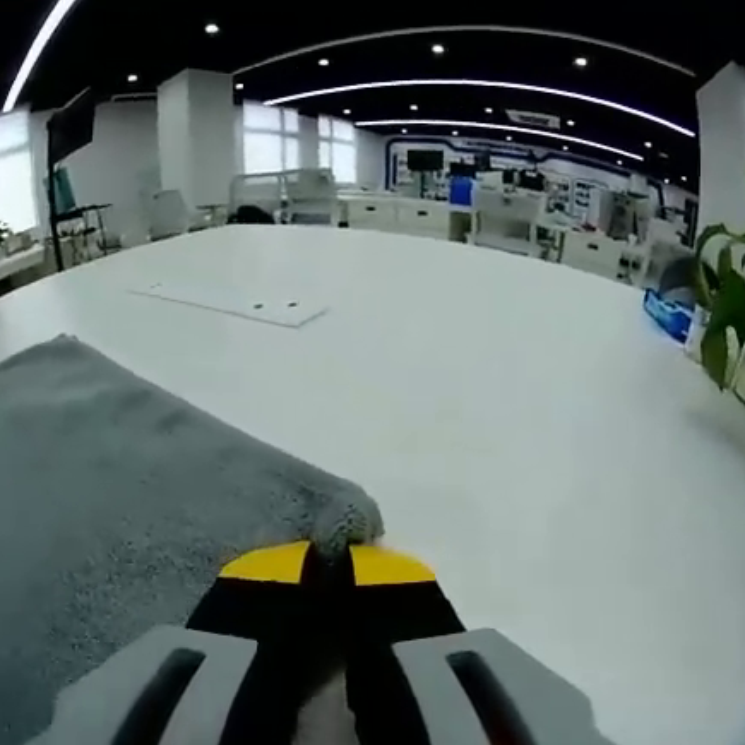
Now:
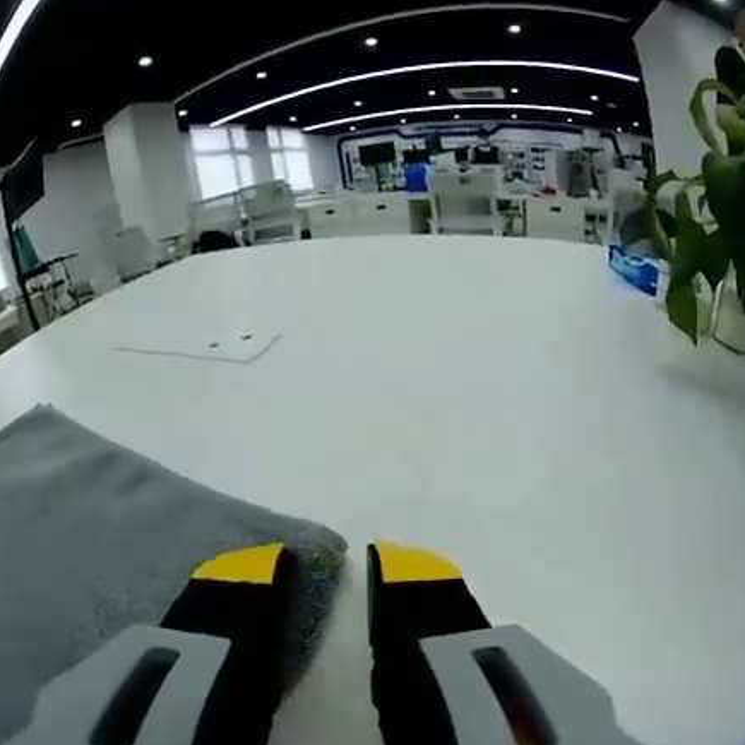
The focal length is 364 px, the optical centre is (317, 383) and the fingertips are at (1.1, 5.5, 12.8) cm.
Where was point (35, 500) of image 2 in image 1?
[50, 428]
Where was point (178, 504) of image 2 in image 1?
[215, 450]
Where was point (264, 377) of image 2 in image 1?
[310, 344]
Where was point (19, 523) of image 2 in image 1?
[28, 449]
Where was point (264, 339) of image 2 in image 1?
[310, 310]
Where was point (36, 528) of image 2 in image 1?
[47, 456]
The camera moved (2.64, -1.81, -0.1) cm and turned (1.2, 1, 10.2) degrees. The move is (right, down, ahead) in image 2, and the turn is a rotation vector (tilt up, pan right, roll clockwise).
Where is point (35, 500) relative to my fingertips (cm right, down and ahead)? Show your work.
Same point in image 1: (50, 428)
Lens distortion: too large to triangulate
Depth ≈ 18.6 cm
Right of the camera ≈ -19.6 cm
Down from the camera ≈ 8.2 cm
From the fingertips = (right, down, depth) - fingertips = (-19.6, 8.2, 18.6) - (1.1, 5.5, 12.8) = (-20.7, 2.7, 5.8) cm
Between the fingers? no
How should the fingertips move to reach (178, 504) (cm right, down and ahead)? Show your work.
Same point in image 1: (215, 450)
Lens distortion: too large to triangulate
Depth ≈ 17.5 cm
Right of the camera ≈ -7.3 cm
Down from the camera ≈ 6.4 cm
From the fingertips = (right, down, depth) - fingertips = (-7.3, 6.4, 17.5) - (1.1, 5.5, 12.8) = (-8.4, 0.9, 4.7) cm
Between the fingers? no
